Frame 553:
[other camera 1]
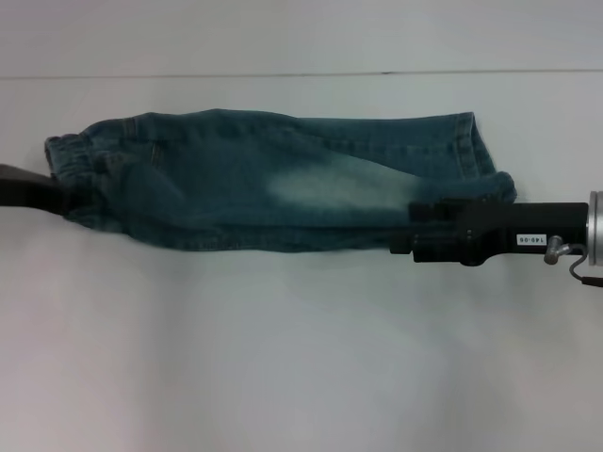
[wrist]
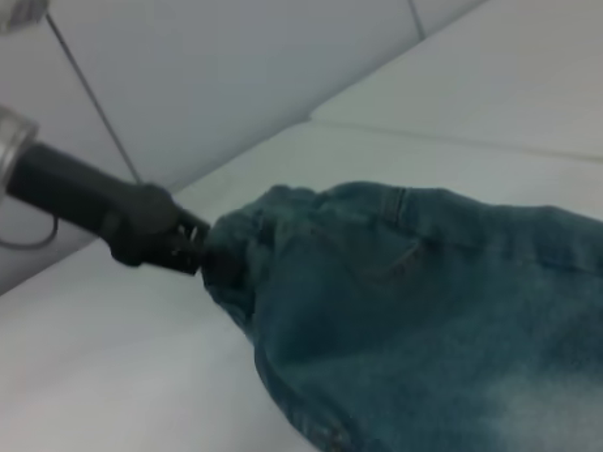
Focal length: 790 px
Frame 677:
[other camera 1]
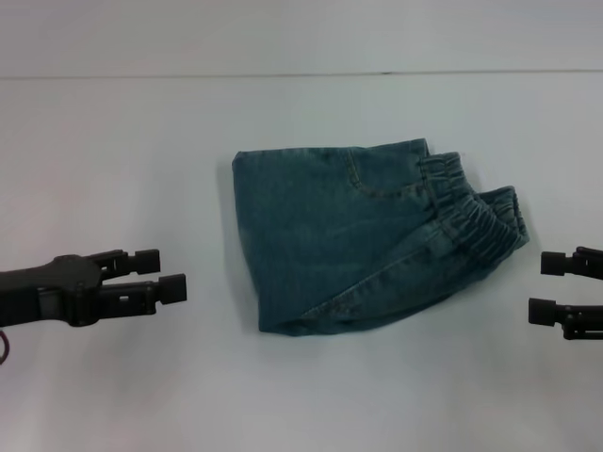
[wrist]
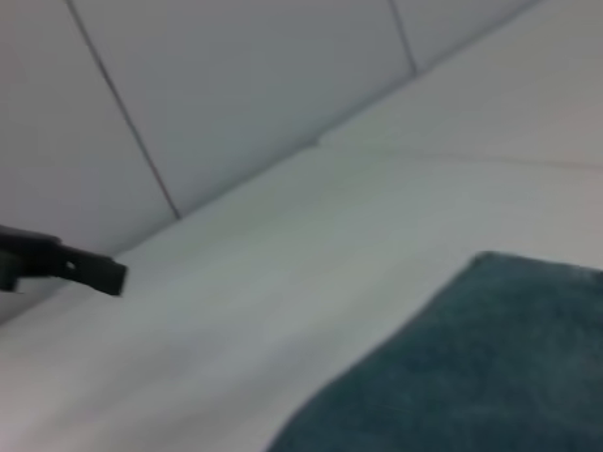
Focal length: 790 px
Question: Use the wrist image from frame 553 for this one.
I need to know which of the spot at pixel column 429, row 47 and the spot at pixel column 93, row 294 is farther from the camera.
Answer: spot at pixel column 429, row 47

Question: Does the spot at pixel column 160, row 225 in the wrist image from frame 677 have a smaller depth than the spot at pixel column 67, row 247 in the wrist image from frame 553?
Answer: no

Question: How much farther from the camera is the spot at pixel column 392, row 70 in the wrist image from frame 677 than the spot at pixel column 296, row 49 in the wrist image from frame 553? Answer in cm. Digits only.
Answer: 20.1

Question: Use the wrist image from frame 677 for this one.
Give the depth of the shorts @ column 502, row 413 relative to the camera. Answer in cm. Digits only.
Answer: 42.1

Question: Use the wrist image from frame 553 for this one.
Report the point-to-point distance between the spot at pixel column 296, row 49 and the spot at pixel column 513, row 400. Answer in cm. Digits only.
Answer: 59.4

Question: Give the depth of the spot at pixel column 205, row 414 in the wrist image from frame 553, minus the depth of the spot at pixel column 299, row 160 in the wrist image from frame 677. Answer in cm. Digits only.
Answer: -52.5

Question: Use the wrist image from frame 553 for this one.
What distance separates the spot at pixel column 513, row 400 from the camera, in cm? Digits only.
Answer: 36.6

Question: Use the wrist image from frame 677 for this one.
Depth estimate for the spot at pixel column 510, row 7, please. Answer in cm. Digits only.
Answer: 116.8

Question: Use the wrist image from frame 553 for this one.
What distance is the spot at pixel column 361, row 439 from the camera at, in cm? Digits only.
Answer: 38.2

